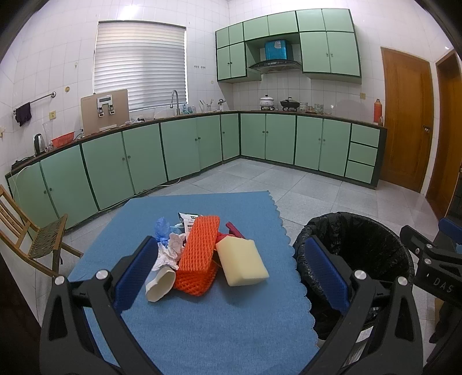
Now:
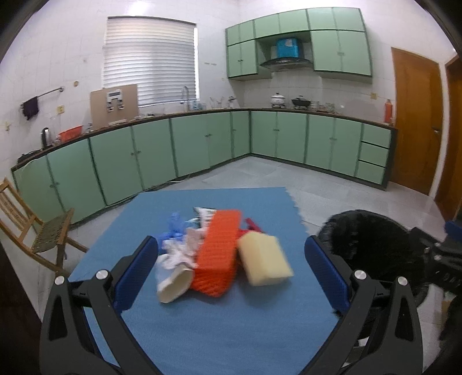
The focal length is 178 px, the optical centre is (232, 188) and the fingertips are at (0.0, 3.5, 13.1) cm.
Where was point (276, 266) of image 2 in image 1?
[251, 268]
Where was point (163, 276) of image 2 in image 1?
[150, 277]
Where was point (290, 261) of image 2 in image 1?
[266, 263]
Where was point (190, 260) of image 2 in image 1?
[173, 263]
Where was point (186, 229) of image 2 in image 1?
[170, 234]
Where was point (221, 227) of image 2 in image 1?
[201, 232]
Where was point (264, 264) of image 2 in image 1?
[240, 267]
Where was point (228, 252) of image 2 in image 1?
[208, 255]
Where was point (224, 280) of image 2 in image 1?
[205, 280]
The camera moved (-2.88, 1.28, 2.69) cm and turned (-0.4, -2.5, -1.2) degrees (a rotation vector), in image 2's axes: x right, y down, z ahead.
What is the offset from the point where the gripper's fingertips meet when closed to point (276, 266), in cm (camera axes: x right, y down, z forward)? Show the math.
In image 1: (251, 268)
Lens distortion: too large to triangulate
Depth by eye ≈ 26.9 cm
Right of the camera ≈ 7.3 cm
Down from the camera ≈ 12.9 cm
From the fingertips = (right, down, depth) - fingertips = (7.3, 12.9, 26.9) - (0.0, 3.5, 13.1) = (7.3, 9.4, 13.8) cm
Would the fingertips close on that exact spot? no
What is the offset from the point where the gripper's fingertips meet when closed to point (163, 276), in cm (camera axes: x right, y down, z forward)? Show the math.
In image 1: (150, 277)
Lens distortion: too large to triangulate
Depth by eye ≈ 26.4 cm
Right of the camera ≈ -12.0 cm
Down from the camera ≈ 15.1 cm
From the fingertips = (right, down, depth) - fingertips = (-12.0, 15.1, 26.4) - (0.0, 3.5, 13.1) = (-12.0, 11.6, 13.3) cm
Would the fingertips close on that exact spot? no
